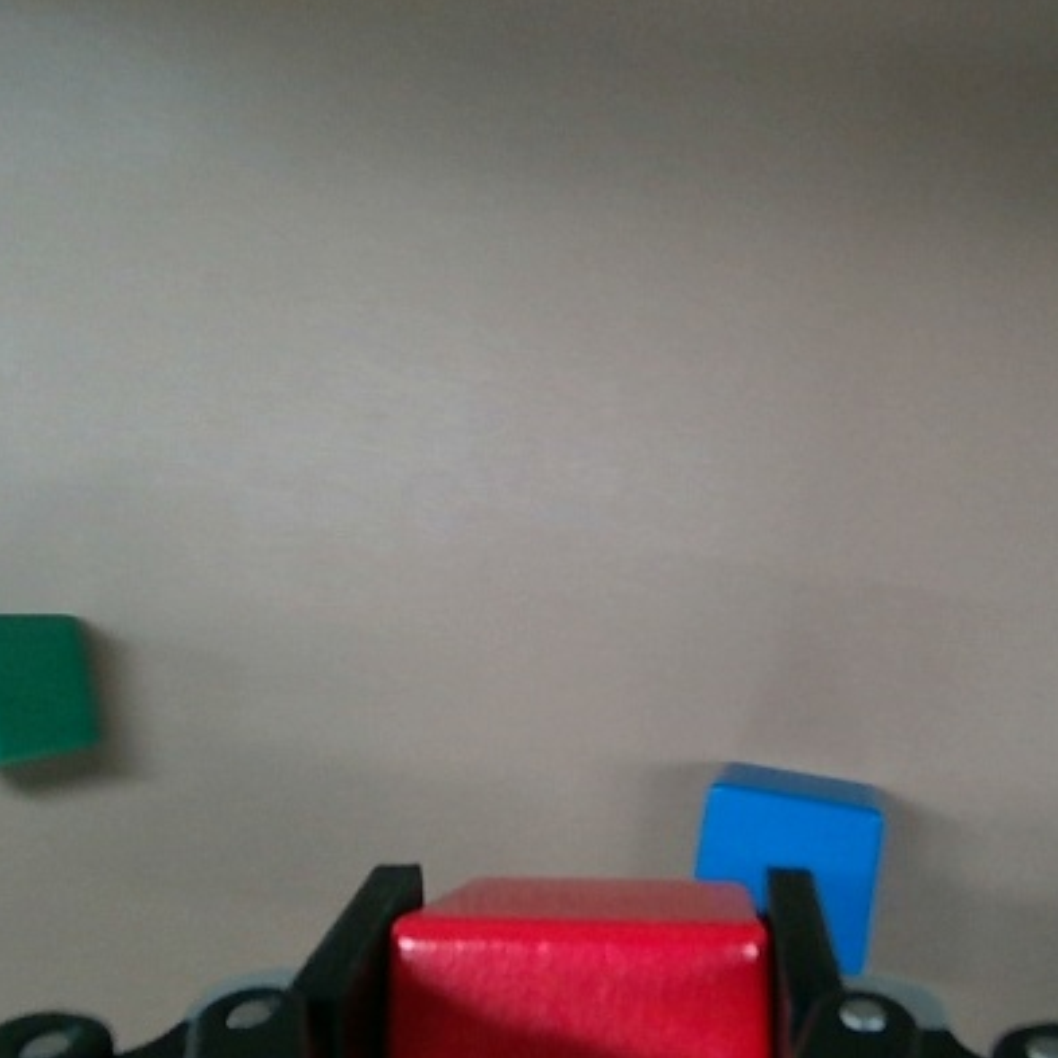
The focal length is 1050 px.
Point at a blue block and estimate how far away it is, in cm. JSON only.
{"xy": [771, 814], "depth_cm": 28.4}
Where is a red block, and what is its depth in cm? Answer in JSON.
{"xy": [580, 1021], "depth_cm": 13.7}
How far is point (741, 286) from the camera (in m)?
0.35
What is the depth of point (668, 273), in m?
0.35
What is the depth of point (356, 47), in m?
0.38
